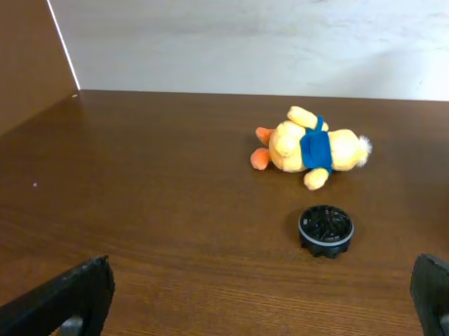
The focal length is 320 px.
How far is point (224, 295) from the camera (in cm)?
27.0
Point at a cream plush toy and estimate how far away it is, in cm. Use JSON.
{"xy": [305, 147], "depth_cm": 37.9}
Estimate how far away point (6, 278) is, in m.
0.293
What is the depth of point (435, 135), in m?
0.472
